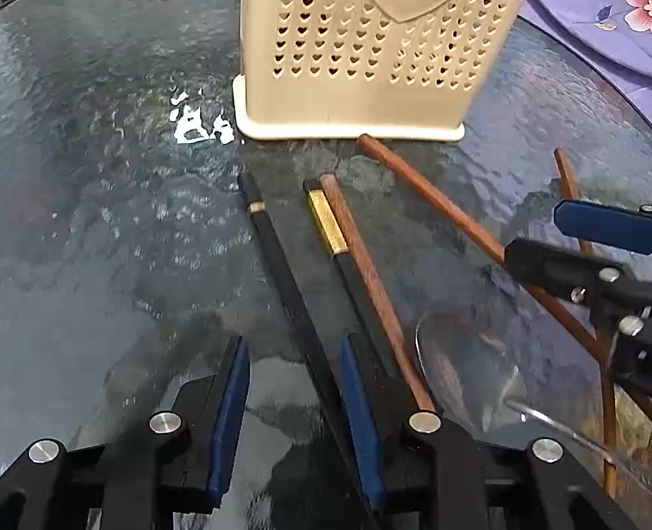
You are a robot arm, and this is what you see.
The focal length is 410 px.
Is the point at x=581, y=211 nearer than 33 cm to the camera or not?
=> Yep.
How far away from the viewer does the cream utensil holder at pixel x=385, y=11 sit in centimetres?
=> Approx. 15.0 cm.
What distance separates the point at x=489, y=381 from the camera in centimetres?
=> Approx. 14.6 cm.
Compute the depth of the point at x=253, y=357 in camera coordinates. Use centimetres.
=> Approx. 13.7 cm.
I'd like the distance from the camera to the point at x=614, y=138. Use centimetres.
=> Approx. 29.7 cm.
